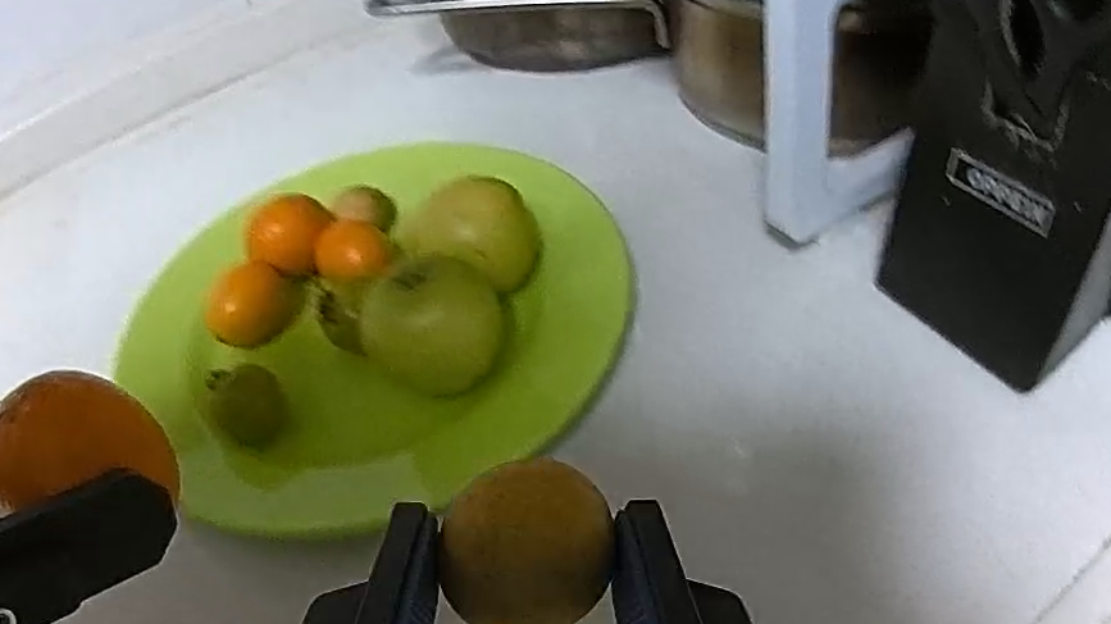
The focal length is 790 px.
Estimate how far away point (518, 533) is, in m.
0.109
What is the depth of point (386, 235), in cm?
33.0
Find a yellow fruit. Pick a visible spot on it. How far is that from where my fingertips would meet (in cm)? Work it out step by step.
Where the fingertips would meet: pixel (531, 529), depth ≈ 12.9 cm
Yellow fruit: pixel (529, 531), depth ≈ 10.9 cm
Ahead = object depth − fingertip depth = 10.9 − 12.9 = -2.0 cm
Right of the fingertips ≈ 0.0 cm
Down from the fingertips ≈ -0.6 cm
Total distance = √(ahead² + right² + down²) = √((-2.0)² + 0.0² + (-0.6)²) = 2.1 cm
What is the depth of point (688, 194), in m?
0.360
